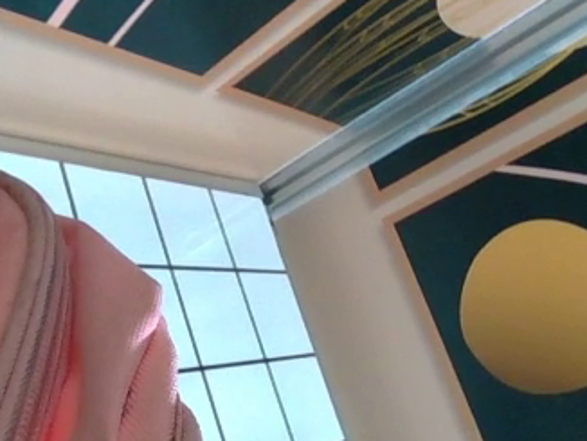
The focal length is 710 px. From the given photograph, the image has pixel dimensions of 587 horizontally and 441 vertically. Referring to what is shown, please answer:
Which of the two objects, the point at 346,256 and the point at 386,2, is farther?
the point at 346,256

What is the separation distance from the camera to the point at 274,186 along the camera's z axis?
91.0 cm

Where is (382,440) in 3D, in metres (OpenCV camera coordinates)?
(0.102, 0.253, 0.814)

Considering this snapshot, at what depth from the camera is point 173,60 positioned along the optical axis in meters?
0.600

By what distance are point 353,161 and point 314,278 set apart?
149 millimetres

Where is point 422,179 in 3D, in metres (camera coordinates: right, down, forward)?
(0.143, -0.045, 0.837)

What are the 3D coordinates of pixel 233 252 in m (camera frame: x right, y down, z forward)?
(-0.065, 0.035, 0.757)

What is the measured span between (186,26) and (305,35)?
0.396 feet

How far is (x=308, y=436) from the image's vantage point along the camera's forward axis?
715mm

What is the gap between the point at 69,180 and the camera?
609mm

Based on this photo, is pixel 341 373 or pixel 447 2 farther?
pixel 341 373

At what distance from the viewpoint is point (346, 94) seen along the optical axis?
2.562ft

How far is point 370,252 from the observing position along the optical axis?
2.828ft

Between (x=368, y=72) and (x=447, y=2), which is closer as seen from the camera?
(x=447, y=2)

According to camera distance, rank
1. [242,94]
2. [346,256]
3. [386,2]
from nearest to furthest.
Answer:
[386,2] < [242,94] < [346,256]

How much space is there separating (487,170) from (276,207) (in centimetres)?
25.8

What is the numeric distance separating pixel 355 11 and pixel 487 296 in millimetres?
337

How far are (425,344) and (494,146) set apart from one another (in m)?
0.227

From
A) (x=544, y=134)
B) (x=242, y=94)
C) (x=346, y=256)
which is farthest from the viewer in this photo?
(x=346, y=256)

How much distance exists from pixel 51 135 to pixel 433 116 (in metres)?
0.425

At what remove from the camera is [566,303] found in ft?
2.443

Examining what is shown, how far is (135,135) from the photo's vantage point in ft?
2.238

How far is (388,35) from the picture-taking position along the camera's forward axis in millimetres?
697
